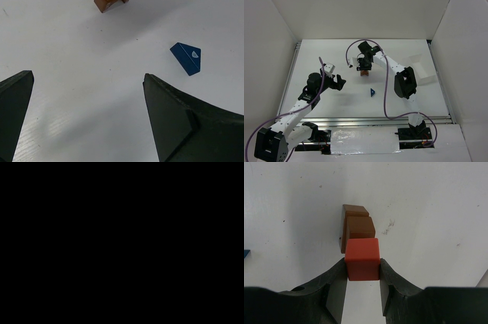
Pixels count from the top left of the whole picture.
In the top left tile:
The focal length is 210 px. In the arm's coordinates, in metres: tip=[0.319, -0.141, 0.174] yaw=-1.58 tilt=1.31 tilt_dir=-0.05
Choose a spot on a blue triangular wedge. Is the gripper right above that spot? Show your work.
Blue triangular wedge: pixel (187, 57)
Where the gripper would land: (72, 112)
Gap right in the image ≈ 0.178 m
Gap up in the image ≈ 0.087 m
Image right, in the arm's axes = (cos(yaw), sin(yaw)) = (cos(-1.58), sin(-1.58)) = (-0.009, -1.000)
Image up, in the arm's axes = (-sin(yaw), cos(yaw)) = (1.000, -0.009)
Move = gap right * image right + gap up * image up = 0.178 * (-0.009, -1.000) + 0.087 * (1.000, -0.009) = (0.085, -0.179) m
Goal = tip + move = (0.319, -0.141) + (0.085, -0.179) = (0.404, -0.320) m
Distance to move = sqrt(0.085^2 + (-0.179)^2) = 0.198 m
Lined up (within 0.02 m)? 0.198 >= 0.02, so no
